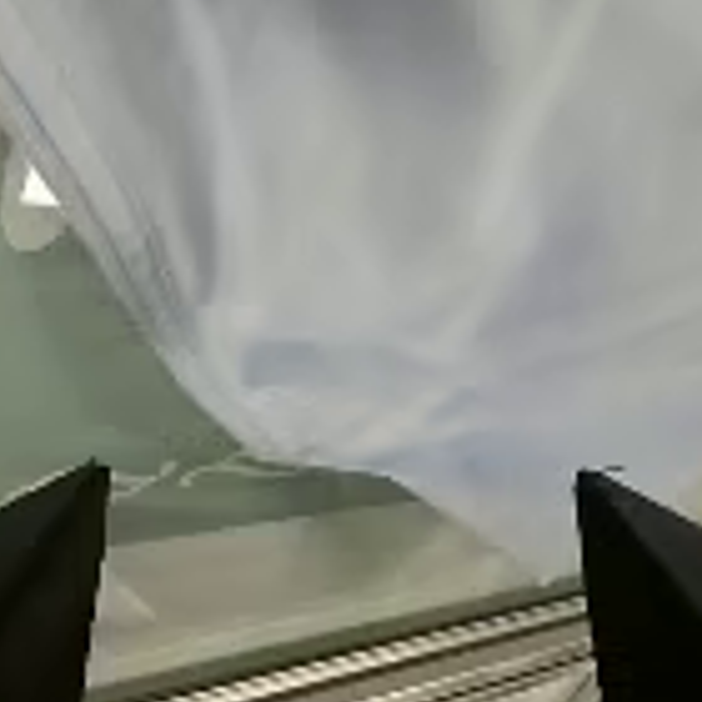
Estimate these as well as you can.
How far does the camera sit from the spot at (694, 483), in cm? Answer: 34.4 cm, roughly.
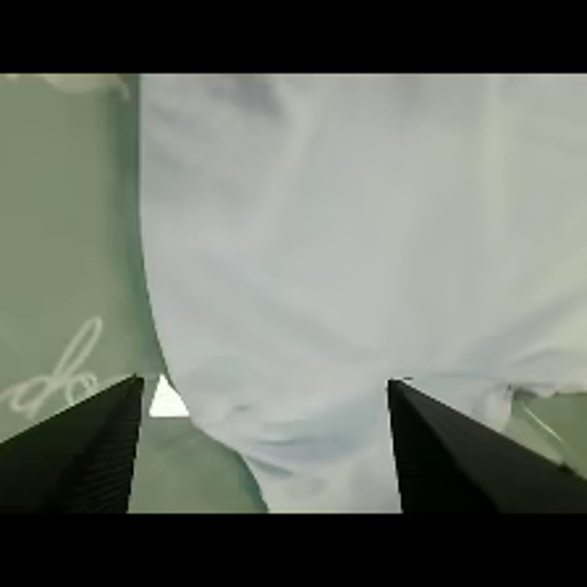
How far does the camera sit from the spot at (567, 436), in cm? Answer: 44.6 cm, roughly.
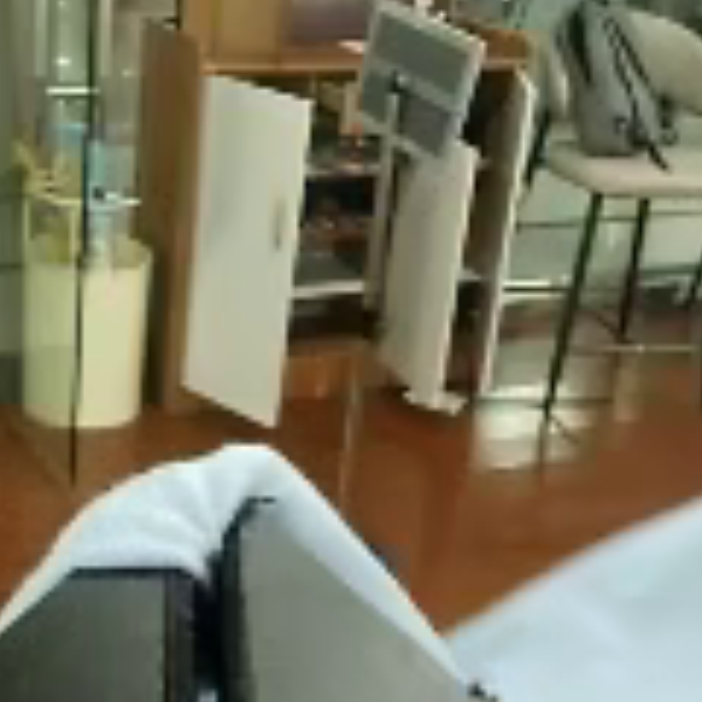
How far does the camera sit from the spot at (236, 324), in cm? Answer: 254.4 cm, roughly.
